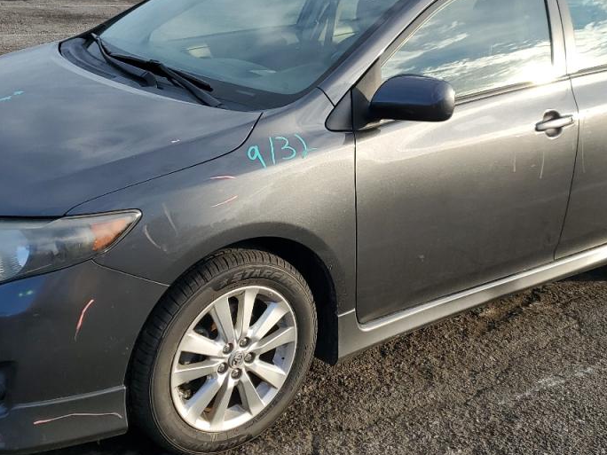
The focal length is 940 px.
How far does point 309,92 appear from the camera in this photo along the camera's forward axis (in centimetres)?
328

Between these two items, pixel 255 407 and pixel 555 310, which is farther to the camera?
pixel 555 310

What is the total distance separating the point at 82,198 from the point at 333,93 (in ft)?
3.30

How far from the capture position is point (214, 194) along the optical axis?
2.89m

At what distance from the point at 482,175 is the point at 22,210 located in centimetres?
177

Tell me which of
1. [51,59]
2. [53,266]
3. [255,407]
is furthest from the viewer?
[51,59]

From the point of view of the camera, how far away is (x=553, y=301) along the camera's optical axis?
15.3 ft

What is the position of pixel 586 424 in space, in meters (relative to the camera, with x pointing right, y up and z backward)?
(1.05, -0.73, -3.55)

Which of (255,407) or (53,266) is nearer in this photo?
(53,266)

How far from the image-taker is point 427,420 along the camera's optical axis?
349cm

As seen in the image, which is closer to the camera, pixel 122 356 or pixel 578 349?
pixel 122 356

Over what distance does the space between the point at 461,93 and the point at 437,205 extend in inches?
18.4

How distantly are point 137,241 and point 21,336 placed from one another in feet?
1.37

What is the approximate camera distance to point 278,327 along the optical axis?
125 inches

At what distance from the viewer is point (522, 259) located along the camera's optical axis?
3.96 meters

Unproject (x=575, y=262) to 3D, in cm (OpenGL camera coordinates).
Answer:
(122, -15, -424)

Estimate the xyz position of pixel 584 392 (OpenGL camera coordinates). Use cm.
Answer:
(112, -66, -379)

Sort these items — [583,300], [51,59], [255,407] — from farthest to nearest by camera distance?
[583,300] > [51,59] > [255,407]

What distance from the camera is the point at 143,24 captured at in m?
4.21

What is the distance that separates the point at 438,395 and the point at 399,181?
887 mm

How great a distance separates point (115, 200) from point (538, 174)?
186cm

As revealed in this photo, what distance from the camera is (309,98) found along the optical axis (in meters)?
3.26

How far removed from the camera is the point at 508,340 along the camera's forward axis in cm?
420
